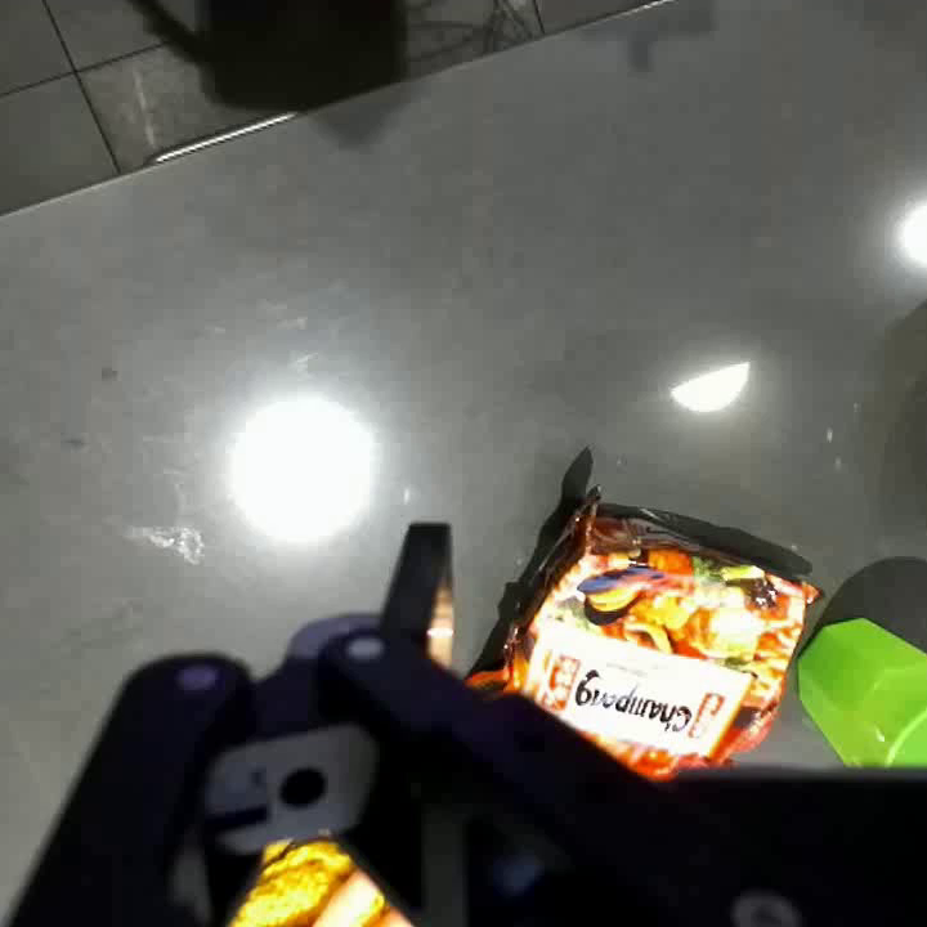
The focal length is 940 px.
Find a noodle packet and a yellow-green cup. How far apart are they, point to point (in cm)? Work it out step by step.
Noodle packet: pixel (645, 635), depth ≈ 49.2 cm
Yellow-green cup: pixel (903, 712), depth ≈ 46.3 cm
Gap across the image ≈ 12.7 cm
Depth gap = 49.2 − 46.3 = 2.9 cm
Straight-line distance = √(gap across the image² + depth gap²) = √(12.7² + 2.9²) = 13.0 cm
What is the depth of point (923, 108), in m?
0.487
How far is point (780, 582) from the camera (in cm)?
50.5
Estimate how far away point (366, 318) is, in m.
0.457
